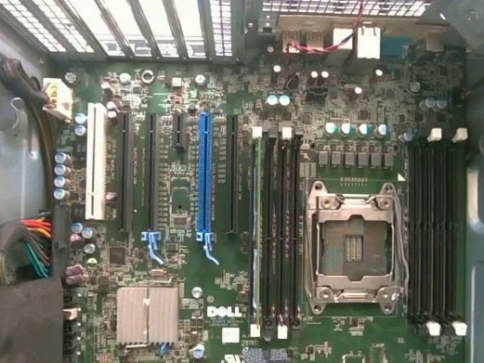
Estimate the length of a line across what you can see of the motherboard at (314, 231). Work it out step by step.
True size: about 30.7 cm
Opposite edges: (72, 230), (462, 232)
Size in the image = sqrt((462 - 72)^2 + (232 - 230)^2) = 390 px
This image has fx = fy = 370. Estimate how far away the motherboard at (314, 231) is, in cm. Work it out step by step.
Distance = focal length * true size / size in the image = 370 * 30.7 / 390 = 29.1 cm
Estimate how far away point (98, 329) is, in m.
0.28
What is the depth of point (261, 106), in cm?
29.0
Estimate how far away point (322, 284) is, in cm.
28.4
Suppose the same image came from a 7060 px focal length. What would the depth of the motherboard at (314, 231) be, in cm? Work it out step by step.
Distance = focal length * true size / size in the image = 7060 * 30.7 / 390 = 555.7 cm
